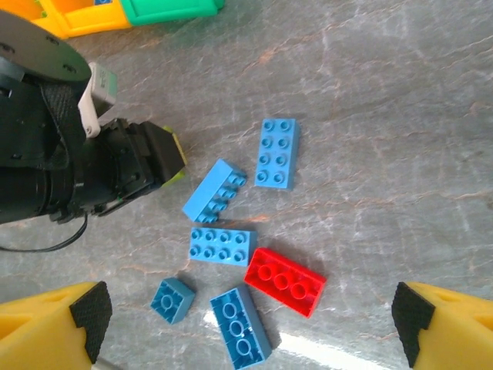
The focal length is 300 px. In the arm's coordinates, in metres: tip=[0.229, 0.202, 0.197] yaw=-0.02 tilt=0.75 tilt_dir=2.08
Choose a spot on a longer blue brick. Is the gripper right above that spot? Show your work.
Longer blue brick: pixel (219, 186)
Where the gripper would land: (342, 257)
Offset right in the image ~ -0.102 m
Offset up in the image ~ 0.064 m
Image right, in the arm's axes = (cos(yaw), sin(yaw)) = (cos(-0.02), sin(-0.02)) = (1.000, -0.020)
Image up, in the arm's axes = (-sin(yaw), cos(yaw)) = (0.020, 1.000)
Move = offset right * image right + offset up * image up = -0.102 * (1.000, -0.020) + 0.064 * (0.020, 1.000) = (-0.101, 0.066) m
New position = tip + move = (0.229, 0.202) + (-0.101, 0.066) = (0.128, 0.268) m
Distance to move = sqrt((-0.101)**2 + 0.066**2) = 0.121 m
Lined up (within 0.02 m)? 0.121 >= 0.02, so no
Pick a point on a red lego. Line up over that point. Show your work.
Red lego: pixel (288, 281)
Where the gripper would land: (342, 257)
Offset right in the image ~ -0.042 m
Offset up in the image ~ -0.020 m
Image right, in the arm's axes = (cos(yaw), sin(yaw)) = (cos(-0.02), sin(-0.02)) = (1.000, -0.020)
Image up, in the arm's axes = (-sin(yaw), cos(yaw)) = (0.020, 1.000)
Move = offset right * image right + offset up * image up = -0.042 * (1.000, -0.020) + (-0.020) * (0.020, 1.000) = (-0.042, -0.019) m
New position = tip + move = (0.229, 0.202) + (-0.042, -0.019) = (0.187, 0.183) m
Distance to move = sqrt((-0.042)**2 + (-0.019)**2) = 0.046 m
Lined up before moving (within 0.02 m)? 0.046 >= 0.02, so no
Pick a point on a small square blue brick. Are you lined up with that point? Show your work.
Small square blue brick: pixel (173, 298)
Where the gripper would land: (342, 257)
Offset right in the image ~ -0.160 m
Offset up in the image ~ -0.042 m
Image right, in the arm's axes = (cos(yaw), sin(yaw)) = (cos(-0.02), sin(-0.02)) = (1.000, -0.020)
Image up, in the arm's axes = (-sin(yaw), cos(yaw)) = (0.020, 1.000)
Move = offset right * image right + offset up * image up = -0.160 * (1.000, -0.020) + (-0.042) * (0.020, 1.000) = (-0.161, -0.039) m
New position = tip + move = (0.229, 0.202) + (-0.161, -0.039) = (0.068, 0.163) m
Distance to move = sqrt((-0.161)**2 + (-0.039)**2) = 0.166 m
Lined up (within 0.02 m)? 0.166 >= 0.02, so no
